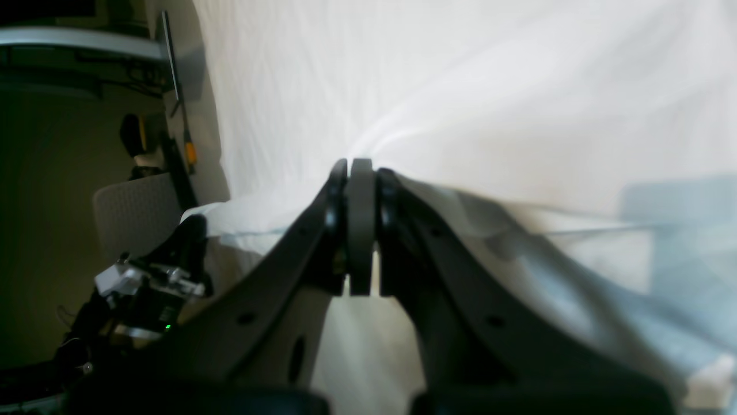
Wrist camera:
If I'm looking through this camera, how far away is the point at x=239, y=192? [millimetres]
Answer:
472
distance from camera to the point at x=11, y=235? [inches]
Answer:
121.4
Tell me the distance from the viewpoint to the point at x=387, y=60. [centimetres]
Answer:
17.9
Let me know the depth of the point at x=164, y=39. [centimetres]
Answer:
78.4
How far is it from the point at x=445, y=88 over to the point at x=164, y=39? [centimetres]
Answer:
91.2
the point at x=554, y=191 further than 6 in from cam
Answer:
No
